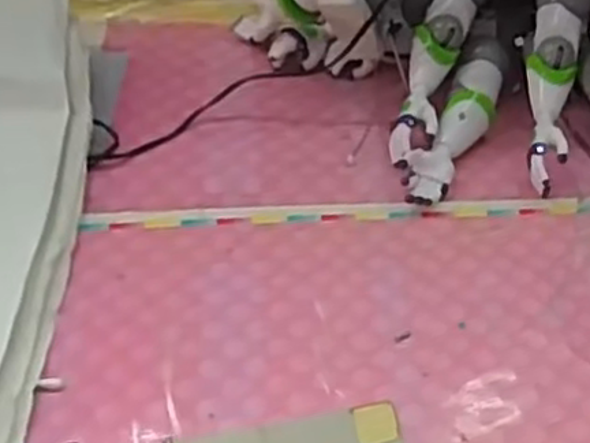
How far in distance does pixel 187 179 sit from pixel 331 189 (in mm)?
88

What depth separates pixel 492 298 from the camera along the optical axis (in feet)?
1.599

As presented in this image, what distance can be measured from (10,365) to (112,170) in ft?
0.513

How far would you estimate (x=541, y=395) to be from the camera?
0.435 meters

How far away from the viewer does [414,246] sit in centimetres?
51.8

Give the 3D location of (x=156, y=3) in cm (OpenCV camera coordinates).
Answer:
(-9.4, -15.6, 70.7)

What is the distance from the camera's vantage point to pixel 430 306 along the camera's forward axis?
484 mm

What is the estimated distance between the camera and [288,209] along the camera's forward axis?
0.547m

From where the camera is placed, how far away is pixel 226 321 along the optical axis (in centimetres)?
48.8

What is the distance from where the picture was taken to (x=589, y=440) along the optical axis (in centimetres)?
40.9

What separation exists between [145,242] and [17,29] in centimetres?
16.4

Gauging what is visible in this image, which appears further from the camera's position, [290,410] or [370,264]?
[370,264]

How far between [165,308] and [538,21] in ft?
0.972

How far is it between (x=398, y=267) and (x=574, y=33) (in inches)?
7.68

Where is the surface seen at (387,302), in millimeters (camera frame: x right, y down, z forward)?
(50, 44, 488)

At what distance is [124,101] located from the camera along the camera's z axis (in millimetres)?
645

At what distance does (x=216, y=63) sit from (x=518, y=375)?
33.7cm

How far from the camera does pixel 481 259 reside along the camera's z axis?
1.671ft

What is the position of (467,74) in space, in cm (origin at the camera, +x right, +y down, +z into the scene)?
(11.4, -9.7, 59.0)
